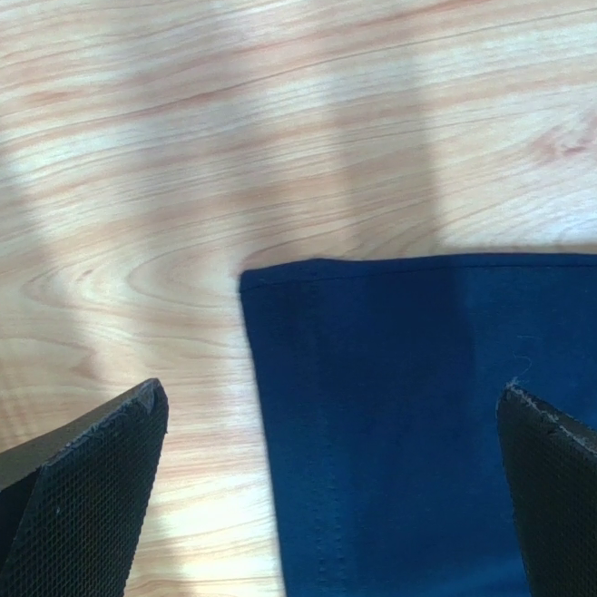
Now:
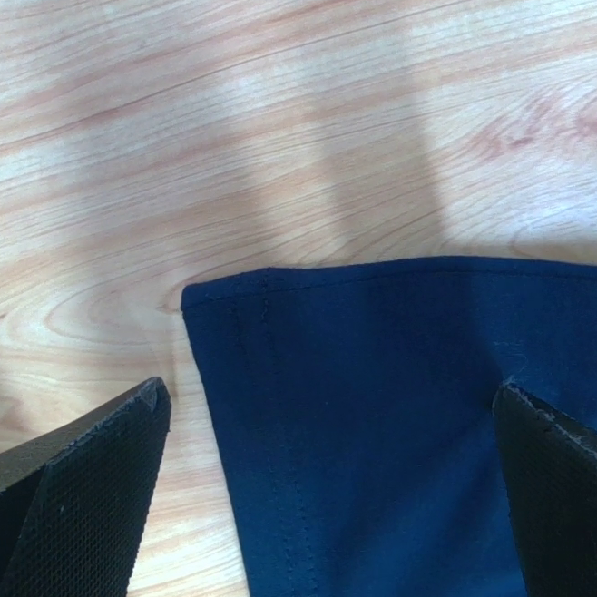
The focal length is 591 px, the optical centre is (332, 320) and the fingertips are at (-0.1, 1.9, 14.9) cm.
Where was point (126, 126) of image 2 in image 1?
[220, 109]
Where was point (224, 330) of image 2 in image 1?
[275, 312]
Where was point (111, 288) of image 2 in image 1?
[190, 254]
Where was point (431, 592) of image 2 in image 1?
[451, 561]
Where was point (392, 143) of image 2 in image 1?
[457, 143]
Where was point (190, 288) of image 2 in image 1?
[247, 272]
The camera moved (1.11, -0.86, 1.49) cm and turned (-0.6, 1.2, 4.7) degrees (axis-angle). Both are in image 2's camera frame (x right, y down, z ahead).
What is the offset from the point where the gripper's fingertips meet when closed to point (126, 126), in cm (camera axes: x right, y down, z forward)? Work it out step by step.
Match in image 1: (220, 109)
Lens distortion: small
With the camera's turn undone = (220, 109) rotated by (0.6, -1.2, -4.7) degrees = (189, 112)
Disparity in x = 189 − 126 = 63 px
Pixels from centre = 189 − 332 = -143 px
Depth = (focal length × move right − pixels from centre × move ahead) ÷ disparity = (591 × 1.11 − (-143) × 1.49) ÷ 63 = (656.01 − (-213.07)) ÷ 63 = 869.08 ÷ 63 = 13.8 cm
Right of the camera = (x − centre x) × depth ÷ focal length = (126 − 332) × 13.8 ÷ 591 = -4.8 cm
Down from the camera = (y − centre y) × depth ÷ focal length = (126 − 320) × 13.8 ÷ 591 = -4.5 cm
From the fingertips = (right, down, depth) − fingertips = (-4.8, -4.5, 13.8) − (-0.1, 1.9, 14.9) = (-4.7, -6.4, -1.1) cm
Between the fingers? no
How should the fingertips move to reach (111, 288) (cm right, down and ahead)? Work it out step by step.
Match in image 1: (190, 254)
Lens distortion: small
With the camera's turn undone = (190, 254) rotated by (0.6, -1.2, -4.7) degrees = (171, 260)
Disparity in x = 171 − 111 = 60 px
Pixels from centre = 171 − 332 = -161 px
Depth = (focal length × move right − pixels from centre × move ahead) ÷ disparity = (591 × 1.11 − (-161) × 1.49) ÷ 60 = (656.01 − (-239.89)) ÷ 60 = 895.9 ÷ 60 = 14.9 cm
Right of the camera = (x − centre x) × depth ÷ focal length = (111 − 332) × 14.9 ÷ 591 = -5.6 cm
Down from the camera = (y − centre y) × depth ÷ focal length = (288 − 320) × 14.9 ÷ 591 = -0.8 cm
From the fingertips = (right, down, depth) − fingertips = (-5.6, -0.8, 14.9) − (-0.1, 1.9, 14.9) = (-5.5, -2.7, 0.0) cm
Between the fingers? no
